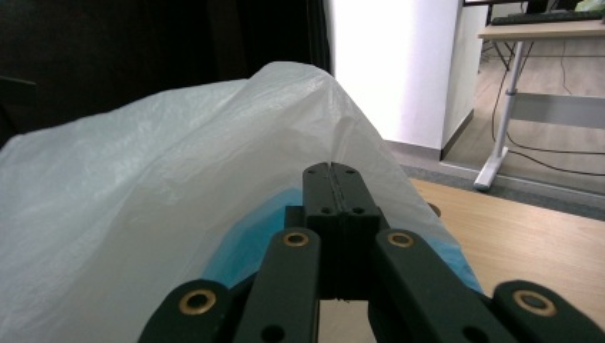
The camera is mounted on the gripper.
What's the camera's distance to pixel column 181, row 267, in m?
roughly 0.124 m

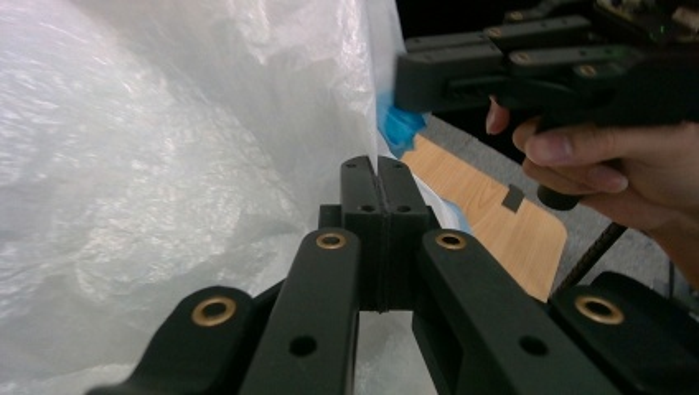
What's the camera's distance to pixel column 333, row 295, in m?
roughly 0.061 m

